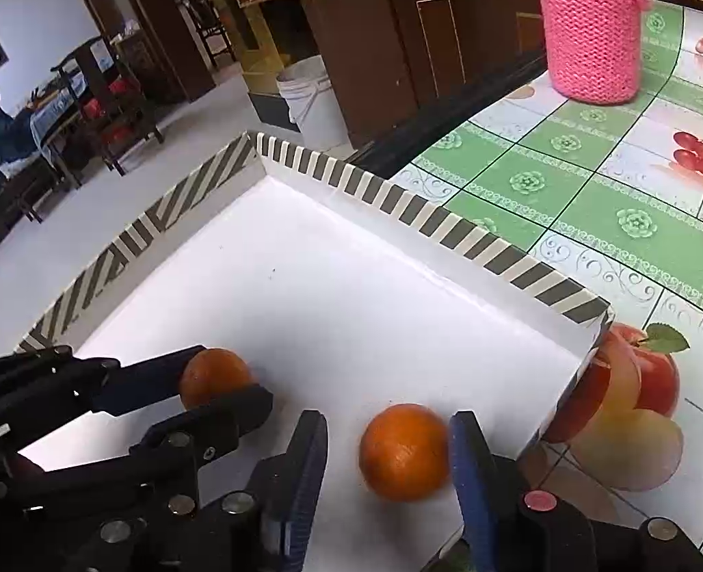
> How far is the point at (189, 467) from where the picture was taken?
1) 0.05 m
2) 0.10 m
2) 0.10 m
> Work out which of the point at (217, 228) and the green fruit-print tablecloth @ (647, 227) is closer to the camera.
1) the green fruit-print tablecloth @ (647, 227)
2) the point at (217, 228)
1) the green fruit-print tablecloth @ (647, 227)
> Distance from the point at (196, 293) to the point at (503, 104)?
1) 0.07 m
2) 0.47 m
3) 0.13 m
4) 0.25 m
4) 0.25 m
